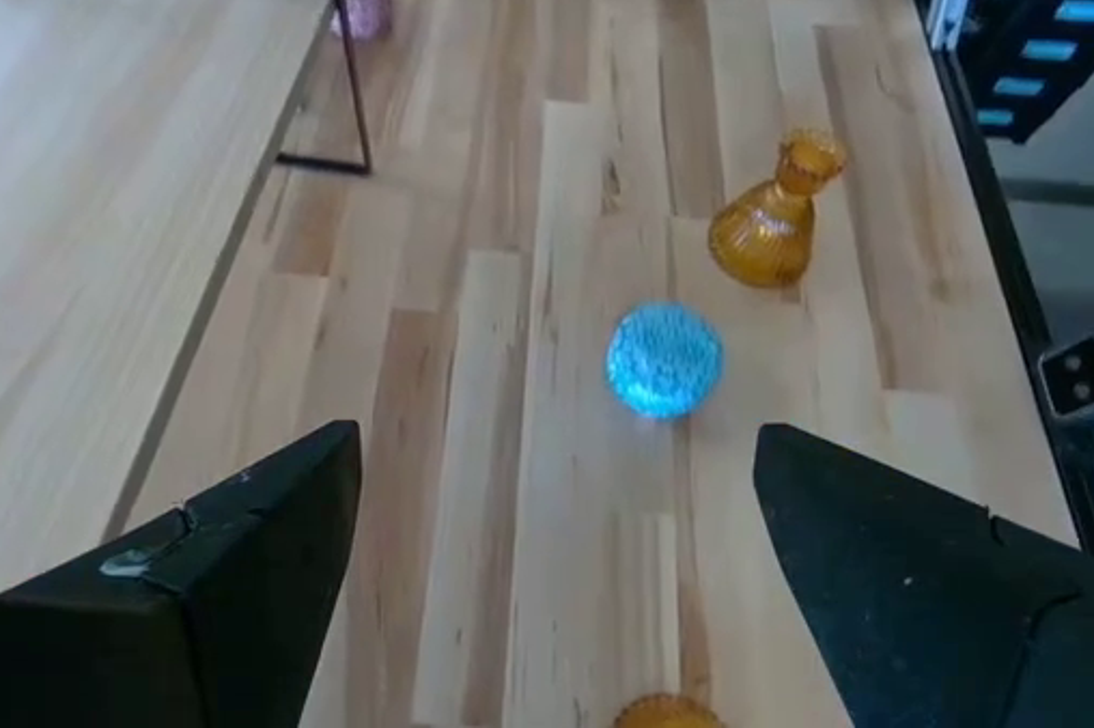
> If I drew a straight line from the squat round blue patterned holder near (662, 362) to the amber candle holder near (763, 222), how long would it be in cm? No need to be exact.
13 centimeters
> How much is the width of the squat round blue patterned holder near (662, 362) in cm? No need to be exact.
6 centimeters
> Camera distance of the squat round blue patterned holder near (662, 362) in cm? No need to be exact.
39 centimeters
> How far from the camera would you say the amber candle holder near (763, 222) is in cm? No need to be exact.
45 centimeters
